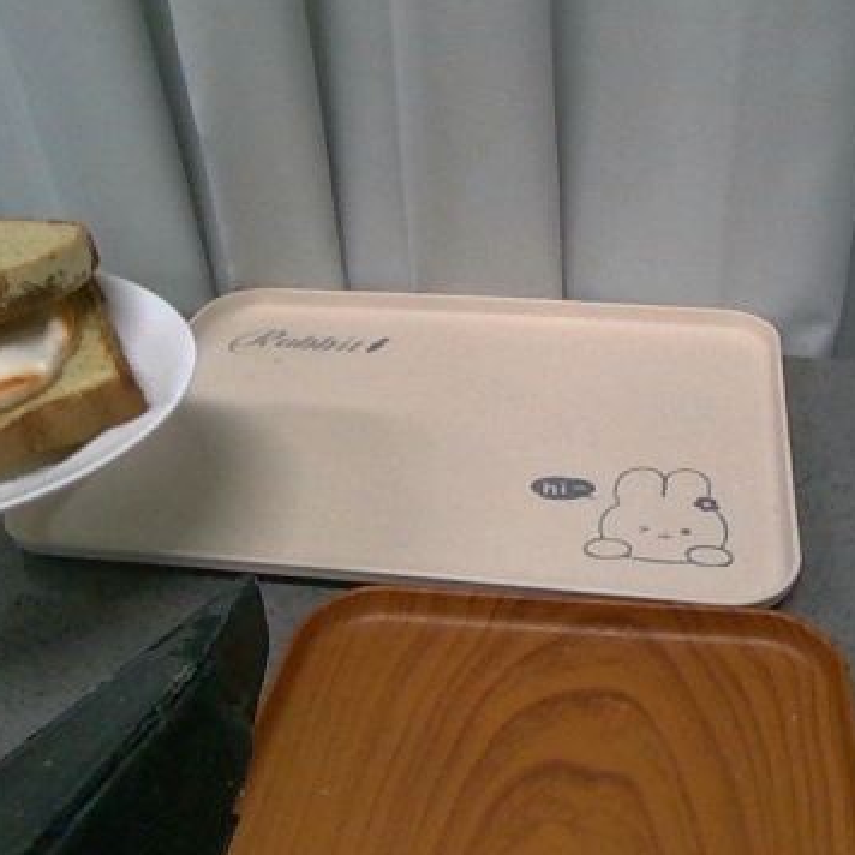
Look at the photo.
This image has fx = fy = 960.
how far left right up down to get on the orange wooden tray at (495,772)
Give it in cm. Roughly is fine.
3 left, 22 down
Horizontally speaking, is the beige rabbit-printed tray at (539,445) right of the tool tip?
No.
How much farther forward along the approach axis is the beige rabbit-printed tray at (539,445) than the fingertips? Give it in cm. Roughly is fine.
35
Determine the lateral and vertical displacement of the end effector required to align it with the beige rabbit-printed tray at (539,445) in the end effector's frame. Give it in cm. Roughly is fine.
2 left, 22 down
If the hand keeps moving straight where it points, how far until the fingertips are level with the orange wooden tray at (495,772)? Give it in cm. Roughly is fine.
15
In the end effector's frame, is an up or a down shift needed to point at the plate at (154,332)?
down
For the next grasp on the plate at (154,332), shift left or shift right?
left
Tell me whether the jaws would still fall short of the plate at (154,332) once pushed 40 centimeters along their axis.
No.
